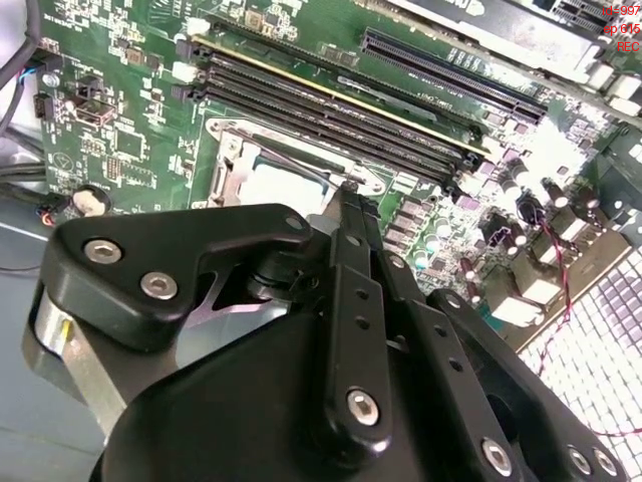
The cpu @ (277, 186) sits 22.1cm from the camera.
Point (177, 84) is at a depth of 18.4cm.
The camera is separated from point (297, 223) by 11.3cm.
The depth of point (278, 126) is 20.7cm.
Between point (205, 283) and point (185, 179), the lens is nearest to point (205, 283).
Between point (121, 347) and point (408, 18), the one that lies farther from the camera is point (408, 18).
